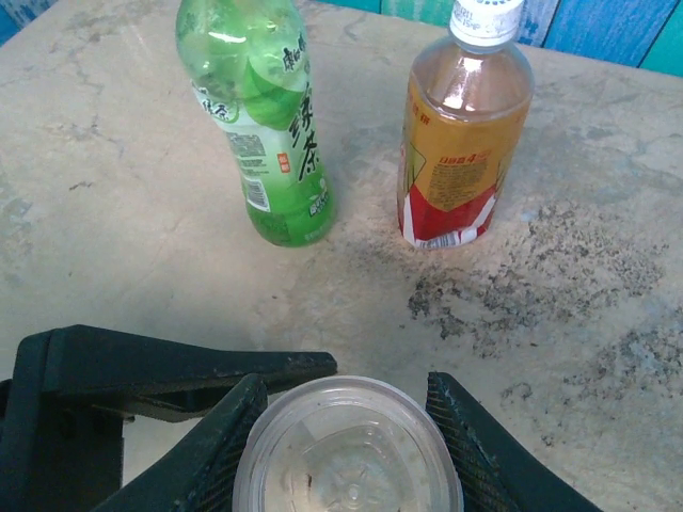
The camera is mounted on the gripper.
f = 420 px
Operator: is pixel (564, 178) more distant from the lens than the ridged white cap at (486, 16)
(Y/N)
Robot: Y
Operator: is pixel (224, 92) more distant from the lens than pixel (273, 228)
(Y/N)
Robot: N
Operator: is pixel (16, 302) more distant from the lens than pixel (233, 450)
(Y/N)
Robot: Y
Operator: Camera distance of pixel (654, 198)? No need to be exact.
Robot: 335 mm
Operator: Depth of pixel (84, 267) from the viewer? No need to be exact.
Robot: 346 mm
